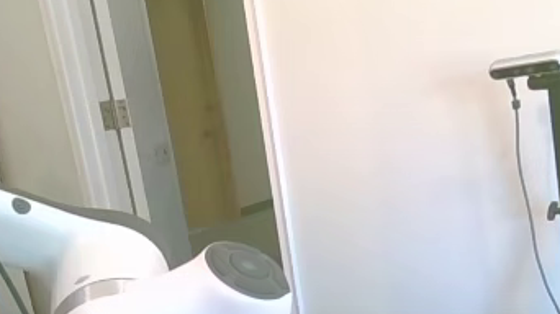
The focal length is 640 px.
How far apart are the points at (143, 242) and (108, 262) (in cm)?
4.4
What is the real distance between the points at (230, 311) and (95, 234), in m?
0.139
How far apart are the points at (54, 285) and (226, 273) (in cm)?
14.5
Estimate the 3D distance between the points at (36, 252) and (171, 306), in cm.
13.6
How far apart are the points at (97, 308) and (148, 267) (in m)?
0.064
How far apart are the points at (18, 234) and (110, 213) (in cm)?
7.5
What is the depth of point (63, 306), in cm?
46.7
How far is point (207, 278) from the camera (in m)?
0.461
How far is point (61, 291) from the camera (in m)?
0.484
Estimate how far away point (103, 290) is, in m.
0.463
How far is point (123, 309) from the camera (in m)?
0.448
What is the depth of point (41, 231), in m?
0.500
